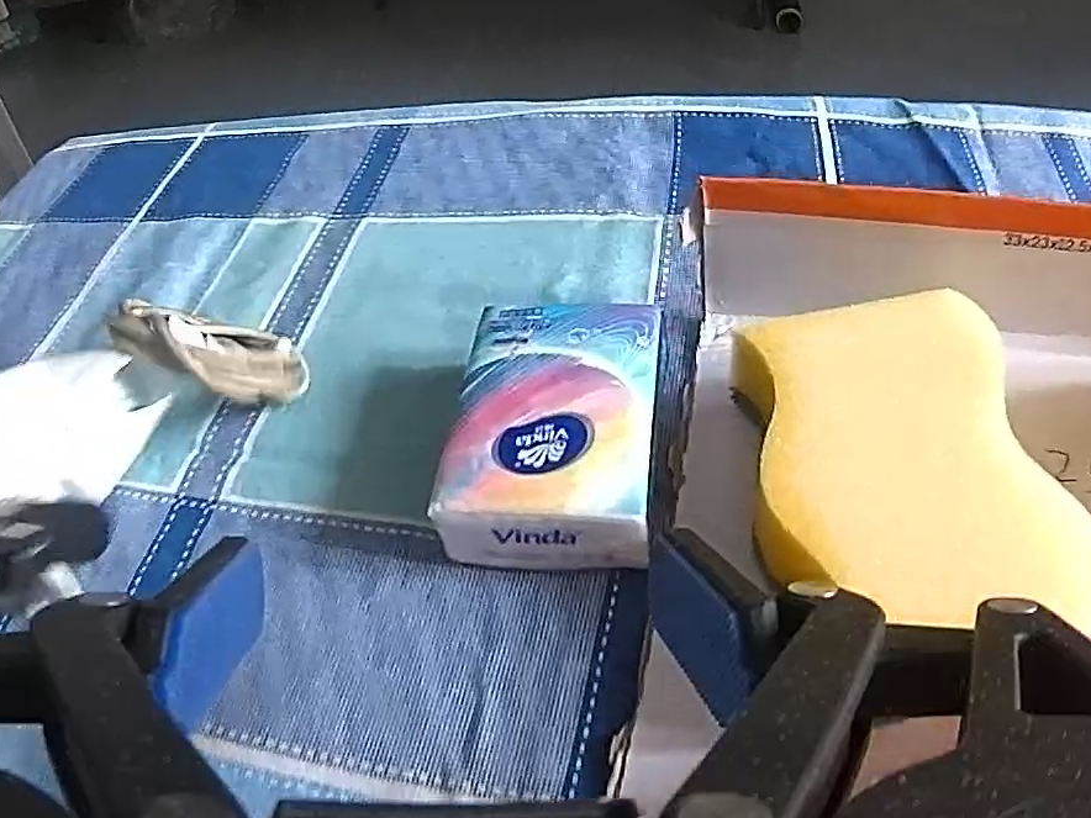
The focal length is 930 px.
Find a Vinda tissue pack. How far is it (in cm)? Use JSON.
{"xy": [554, 454], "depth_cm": 21.4}
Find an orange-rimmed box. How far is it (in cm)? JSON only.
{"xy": [1029, 214], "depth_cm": 21.3}
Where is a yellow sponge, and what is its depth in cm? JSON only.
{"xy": [905, 454], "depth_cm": 18.3}
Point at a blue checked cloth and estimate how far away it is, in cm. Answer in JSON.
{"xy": [400, 230], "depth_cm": 33.7}
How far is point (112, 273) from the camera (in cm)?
35.6
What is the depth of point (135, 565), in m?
0.246
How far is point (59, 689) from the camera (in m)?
0.073
